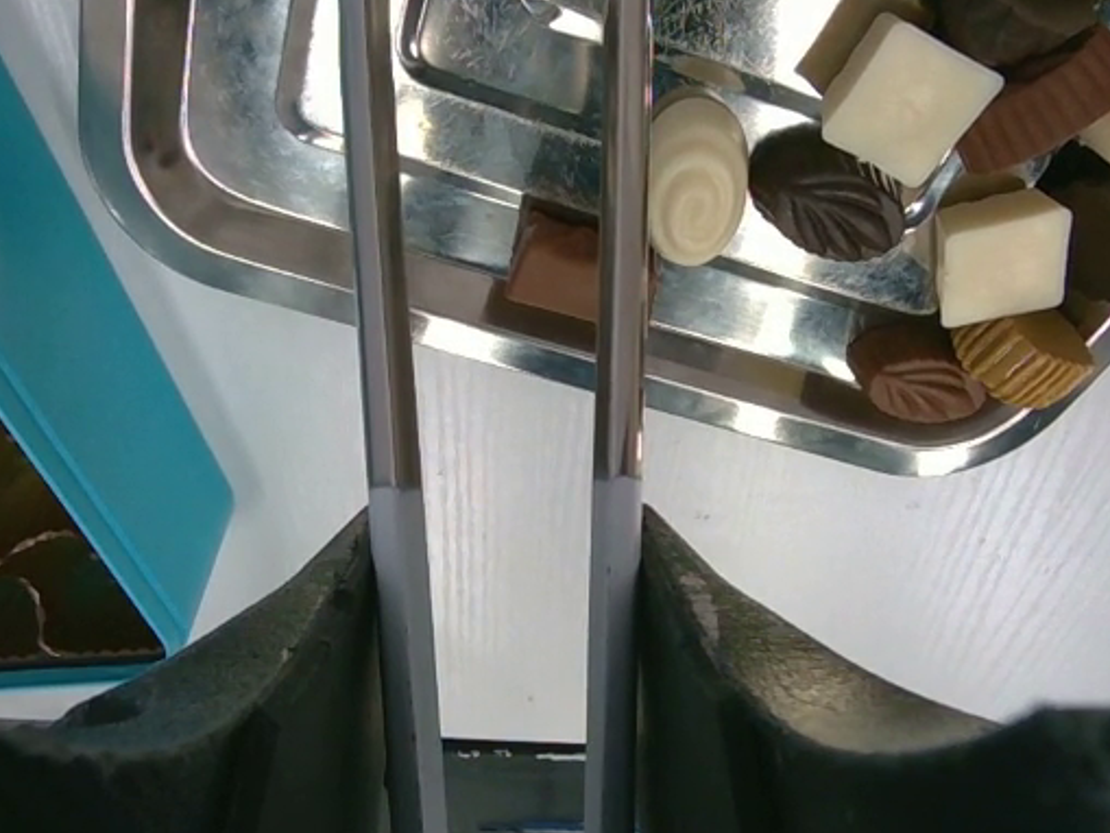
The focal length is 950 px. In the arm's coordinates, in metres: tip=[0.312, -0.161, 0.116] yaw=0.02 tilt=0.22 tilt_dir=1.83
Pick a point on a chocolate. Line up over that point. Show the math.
Chocolate: pixel (823, 197)
Where the gripper would land: (530, 238)
Error right in the picture ~ 0.065 m
Error up in the picture ~ 0.012 m
Picture right, in the arm's axes = (cos(yaw), sin(yaw)) = (cos(0.02), sin(0.02)) = (1.000, 0.020)
Picture up, in the arm's axes = (-sin(yaw), cos(yaw)) = (-0.020, 1.000)
Move = error right * picture right + error up * picture up = 0.065 * (1.000, 0.020) + 0.012 * (-0.020, 1.000) = (0.065, 0.013) m
Target = tip + move = (0.312, -0.161) + (0.065, 0.013) = (0.377, -0.148) m
Distance to move = sqrt(0.065**2 + 0.013**2) = 0.066 m
Lined up before moving (within 0.02 m)? 0.066 >= 0.02, so no
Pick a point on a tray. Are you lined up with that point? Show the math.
Tray: pixel (214, 142)
Where the gripper would land: (530, 238)
Error right in the picture ~ -0.076 m
Error up in the picture ~ 0.017 m
Picture right, in the arm's axes = (cos(yaw), sin(yaw)) = (cos(0.02), sin(0.02)) = (1.000, 0.020)
Picture up, in the arm's axes = (-sin(yaw), cos(yaw)) = (-0.020, 1.000)
Move = error right * picture right + error up * picture up = -0.076 * (1.000, 0.020) + 0.017 * (-0.020, 1.000) = (-0.076, 0.015) m
Target = tip + move = (0.312, -0.161) + (-0.076, 0.015) = (0.236, -0.146) m
Distance to move = sqrt((-0.076)**2 + 0.015**2) = 0.077 m
Lined up (within 0.02 m)? 0.077 >= 0.02, so no
